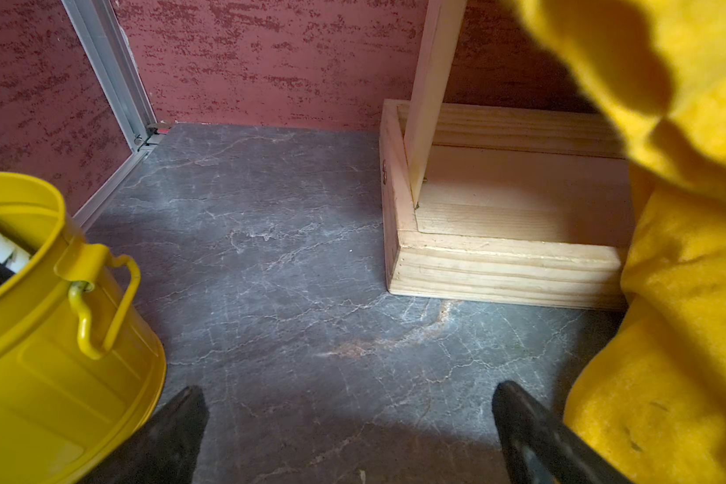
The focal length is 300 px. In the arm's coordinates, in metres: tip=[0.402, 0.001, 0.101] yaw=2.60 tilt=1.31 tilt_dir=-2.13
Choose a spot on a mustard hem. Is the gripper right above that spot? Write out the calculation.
Mustard hem: at (684, 333)
Where the gripper would land: (340, 469)
Offset right in the picture ~ 0.167 m
Offset up in the picture ~ 0.040 m
Picture right, in the arm's axes = (cos(yaw), sin(yaw)) = (cos(2.60), sin(2.60)) = (-0.857, 0.516)
Picture up, in the arm's axes = (-sin(yaw), cos(yaw)) = (-0.516, -0.857)
Move = offset right * picture right + offset up * picture up = 0.167 * (-0.857, 0.516) + 0.040 * (-0.516, -0.857) = (-0.164, 0.052) m
New position = tip + move = (0.402, 0.001) + (-0.164, 0.052) = (0.238, 0.053) m
Distance to move = sqrt((-0.164)**2 + 0.052**2) = 0.172 m
Lined up (within 0.02 m)? 0.172 >= 0.02, so no
